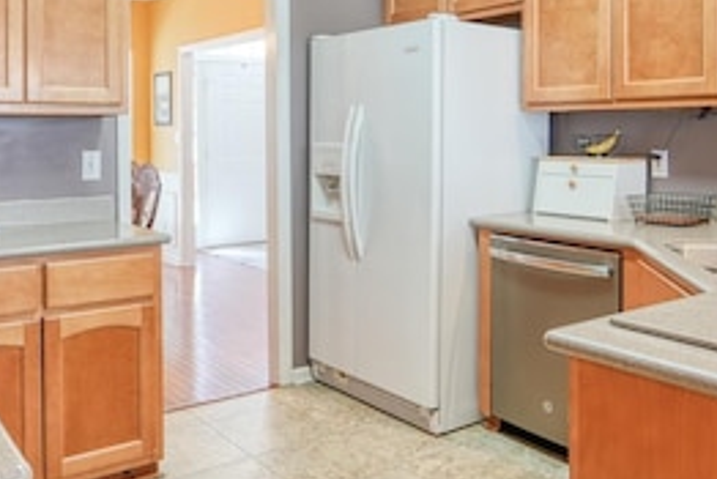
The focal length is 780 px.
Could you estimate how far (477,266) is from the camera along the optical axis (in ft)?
10.8

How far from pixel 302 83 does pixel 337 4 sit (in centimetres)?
47

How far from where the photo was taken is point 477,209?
10.8 feet

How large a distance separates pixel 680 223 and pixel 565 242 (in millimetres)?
503

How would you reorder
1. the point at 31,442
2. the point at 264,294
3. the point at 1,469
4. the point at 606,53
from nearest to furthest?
the point at 1,469
the point at 31,442
the point at 606,53
the point at 264,294

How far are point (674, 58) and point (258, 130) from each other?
5.38m

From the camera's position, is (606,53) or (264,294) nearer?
(606,53)

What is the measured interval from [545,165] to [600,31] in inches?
24.6

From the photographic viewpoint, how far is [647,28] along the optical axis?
288 cm

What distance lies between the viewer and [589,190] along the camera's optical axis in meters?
3.22

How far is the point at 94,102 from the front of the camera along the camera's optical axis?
9.11 feet

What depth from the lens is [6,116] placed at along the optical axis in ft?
9.18

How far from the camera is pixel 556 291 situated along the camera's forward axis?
294 centimetres

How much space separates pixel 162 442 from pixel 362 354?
1.01 metres

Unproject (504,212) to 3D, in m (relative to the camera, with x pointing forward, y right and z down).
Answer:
(3.40, 0.63, -0.13)

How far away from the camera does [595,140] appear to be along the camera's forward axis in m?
3.49

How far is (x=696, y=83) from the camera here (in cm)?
276

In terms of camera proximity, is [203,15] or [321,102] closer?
[321,102]

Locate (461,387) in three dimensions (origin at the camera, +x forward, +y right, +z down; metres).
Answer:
(3.31, 0.42, 0.59)

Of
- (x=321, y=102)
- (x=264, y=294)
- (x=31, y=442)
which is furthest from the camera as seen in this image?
(x=264, y=294)

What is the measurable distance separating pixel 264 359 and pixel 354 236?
1.12 metres

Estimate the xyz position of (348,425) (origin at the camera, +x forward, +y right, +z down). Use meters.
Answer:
(3.36, -0.04, 0.76)

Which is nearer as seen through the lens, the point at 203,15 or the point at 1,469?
the point at 1,469
